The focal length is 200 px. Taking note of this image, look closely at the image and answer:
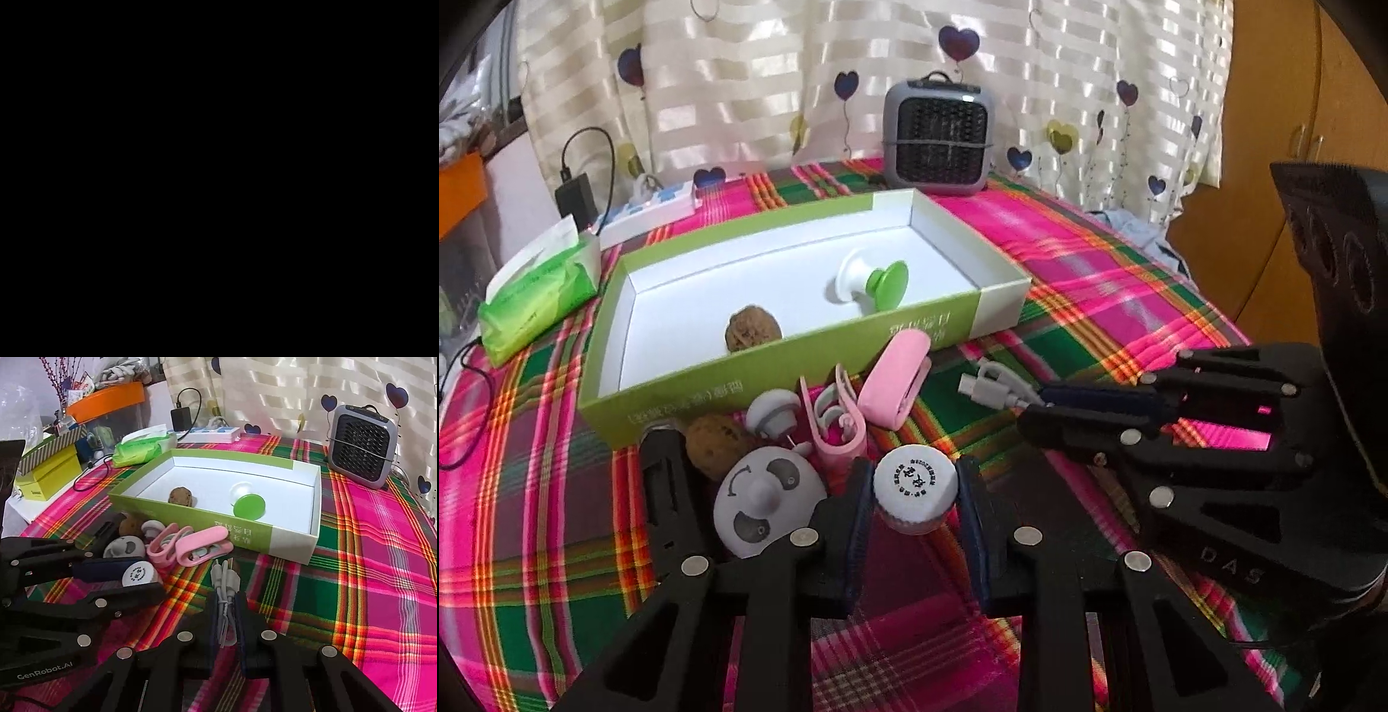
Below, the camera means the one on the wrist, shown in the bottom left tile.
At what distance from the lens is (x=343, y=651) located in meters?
0.10

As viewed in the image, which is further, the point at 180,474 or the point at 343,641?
the point at 180,474

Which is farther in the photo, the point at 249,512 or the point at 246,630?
the point at 249,512

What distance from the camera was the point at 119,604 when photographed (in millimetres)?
100

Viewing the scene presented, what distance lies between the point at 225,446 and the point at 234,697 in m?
0.43

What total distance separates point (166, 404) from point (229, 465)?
0.45 metres

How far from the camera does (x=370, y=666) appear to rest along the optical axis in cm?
8.5

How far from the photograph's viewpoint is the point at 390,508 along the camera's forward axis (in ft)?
0.72

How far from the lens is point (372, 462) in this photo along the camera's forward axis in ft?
0.76

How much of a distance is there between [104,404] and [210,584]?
0.56 metres

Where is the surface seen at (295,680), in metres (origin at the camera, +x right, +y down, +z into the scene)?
(0.026, 0.048, 0.048)

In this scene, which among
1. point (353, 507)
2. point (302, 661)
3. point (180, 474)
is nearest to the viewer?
point (302, 661)

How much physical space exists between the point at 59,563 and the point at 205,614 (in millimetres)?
110

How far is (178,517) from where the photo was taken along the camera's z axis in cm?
18.8

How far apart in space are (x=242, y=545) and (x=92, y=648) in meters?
0.14

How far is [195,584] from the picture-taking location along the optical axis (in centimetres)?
15.7

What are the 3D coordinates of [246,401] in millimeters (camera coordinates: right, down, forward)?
(70, -345, 421)

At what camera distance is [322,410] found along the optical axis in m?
0.35

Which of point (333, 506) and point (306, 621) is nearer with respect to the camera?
point (306, 621)

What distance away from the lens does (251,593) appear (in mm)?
147

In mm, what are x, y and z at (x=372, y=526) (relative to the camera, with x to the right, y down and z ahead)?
(190, -14, 189)

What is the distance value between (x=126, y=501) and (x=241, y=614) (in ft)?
0.61

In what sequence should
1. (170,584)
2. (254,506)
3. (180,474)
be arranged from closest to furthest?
(170,584) < (254,506) < (180,474)
